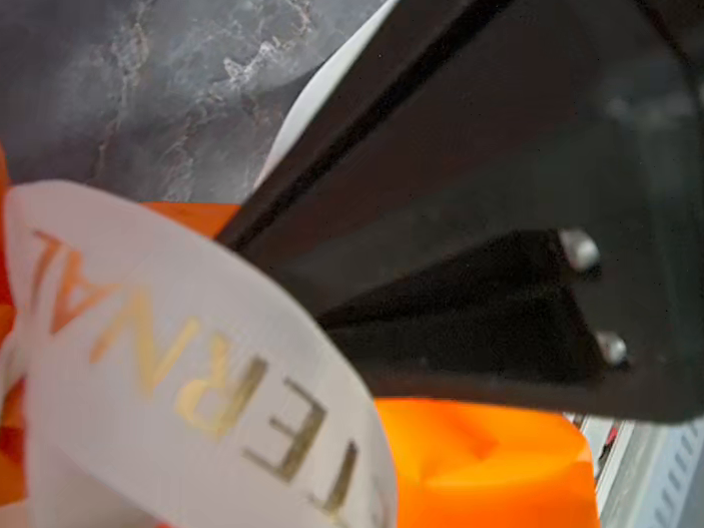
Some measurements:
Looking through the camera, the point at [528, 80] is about 6 centimeters away.
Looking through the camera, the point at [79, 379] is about 8 centimeters away.
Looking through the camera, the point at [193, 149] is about 20 centimeters away.
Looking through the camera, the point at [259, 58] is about 21 centimeters away.
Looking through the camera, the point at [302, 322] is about 8 centimeters away.
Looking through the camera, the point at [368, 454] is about 8 centimeters away.
